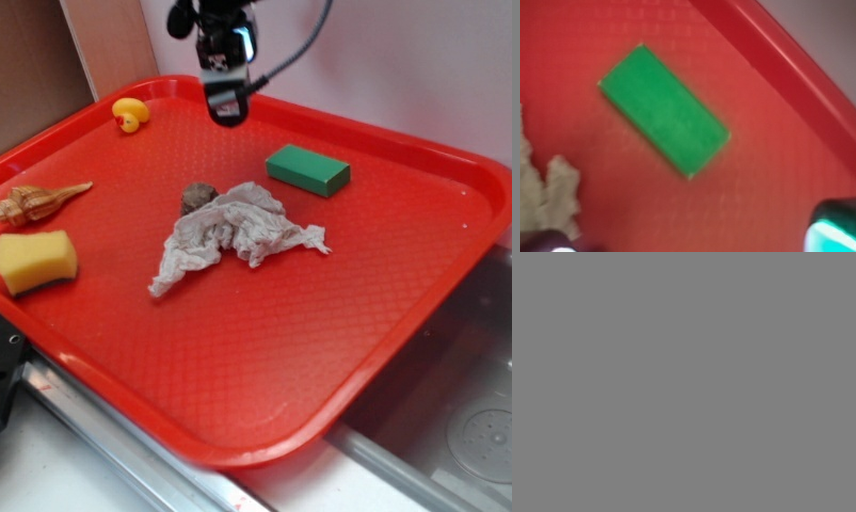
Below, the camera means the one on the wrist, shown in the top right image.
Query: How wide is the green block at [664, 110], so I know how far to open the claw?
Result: 3.0 cm
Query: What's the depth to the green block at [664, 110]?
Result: 13.5 cm
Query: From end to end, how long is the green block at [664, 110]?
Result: 6.1 cm
